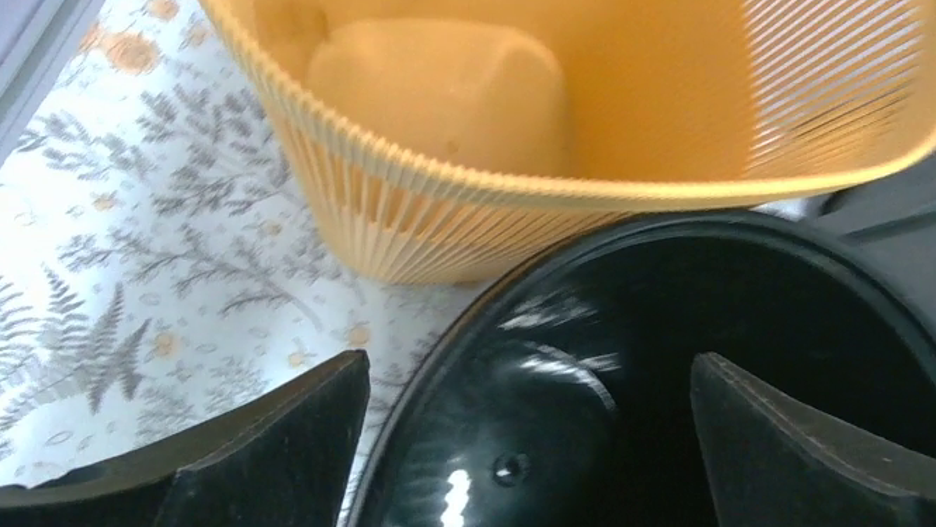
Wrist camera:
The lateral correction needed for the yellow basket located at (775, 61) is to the right.
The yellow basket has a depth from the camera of 10.6 in.
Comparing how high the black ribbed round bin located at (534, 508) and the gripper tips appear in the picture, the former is lower.
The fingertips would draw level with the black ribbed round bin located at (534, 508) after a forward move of 2.9 in.
